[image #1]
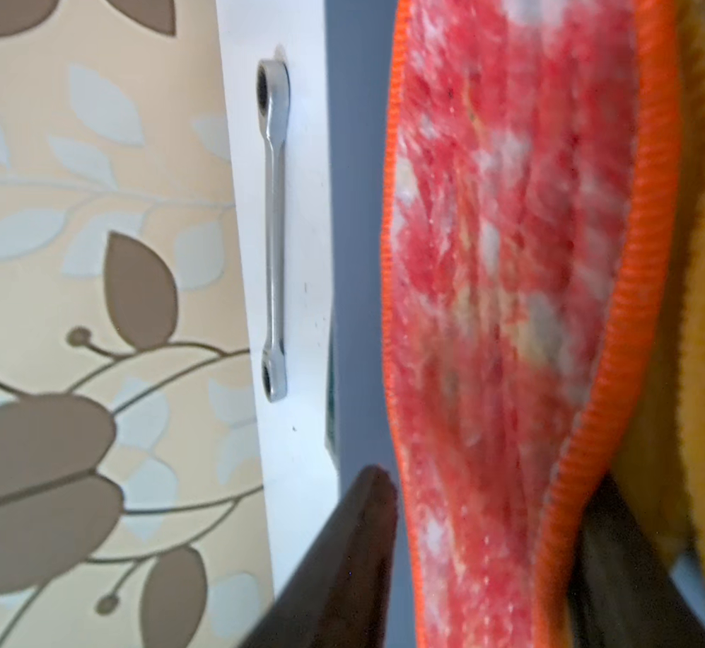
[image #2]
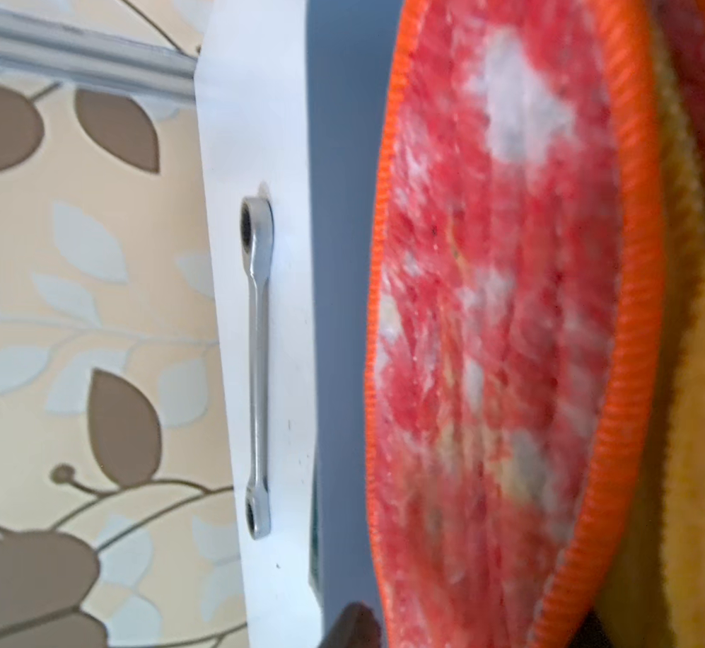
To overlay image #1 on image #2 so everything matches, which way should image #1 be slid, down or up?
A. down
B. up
A
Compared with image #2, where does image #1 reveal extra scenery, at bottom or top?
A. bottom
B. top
A
